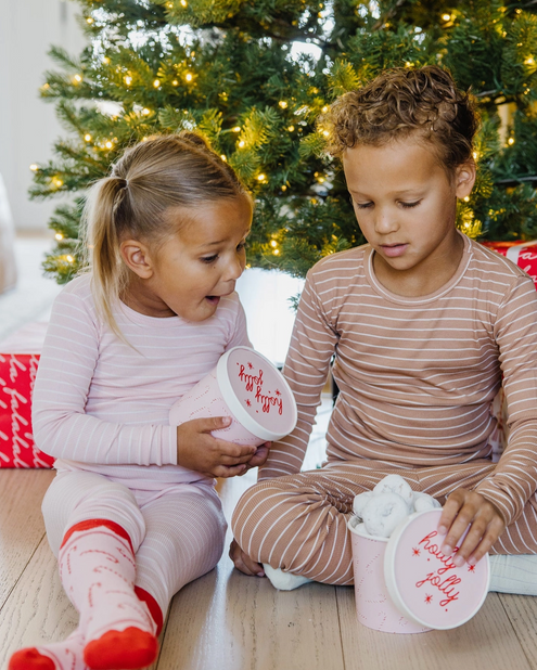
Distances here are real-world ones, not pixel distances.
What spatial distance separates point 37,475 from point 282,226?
63 centimetres

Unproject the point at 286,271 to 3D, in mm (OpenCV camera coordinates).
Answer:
(32, -111, 1462)

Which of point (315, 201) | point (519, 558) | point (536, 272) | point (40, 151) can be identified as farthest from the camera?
point (40, 151)

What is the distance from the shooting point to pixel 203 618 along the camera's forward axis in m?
0.98

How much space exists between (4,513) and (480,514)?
0.79m

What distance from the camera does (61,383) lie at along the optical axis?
3.65 ft

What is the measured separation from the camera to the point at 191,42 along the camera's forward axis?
5.03ft

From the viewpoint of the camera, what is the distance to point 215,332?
122 centimetres

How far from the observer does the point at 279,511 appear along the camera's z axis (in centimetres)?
103

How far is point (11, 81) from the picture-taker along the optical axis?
16.8ft

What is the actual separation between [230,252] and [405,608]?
51cm

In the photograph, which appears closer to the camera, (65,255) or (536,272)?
(536,272)

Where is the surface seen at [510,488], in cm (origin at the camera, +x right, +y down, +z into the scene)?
(28, 18, 96)

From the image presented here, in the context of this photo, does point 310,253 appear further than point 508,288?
Yes

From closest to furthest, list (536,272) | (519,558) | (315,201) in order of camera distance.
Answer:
(519,558) < (536,272) < (315,201)

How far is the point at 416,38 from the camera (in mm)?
1524

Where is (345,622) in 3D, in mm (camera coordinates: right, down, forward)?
(91, 341, 977)

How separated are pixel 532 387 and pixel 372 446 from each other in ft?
0.81

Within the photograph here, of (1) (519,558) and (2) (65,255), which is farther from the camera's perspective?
(2) (65,255)

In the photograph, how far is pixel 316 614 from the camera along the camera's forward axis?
3.28ft

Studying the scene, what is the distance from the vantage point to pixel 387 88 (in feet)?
3.64

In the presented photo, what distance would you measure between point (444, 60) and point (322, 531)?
0.85 m

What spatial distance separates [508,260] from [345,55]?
17.9 inches
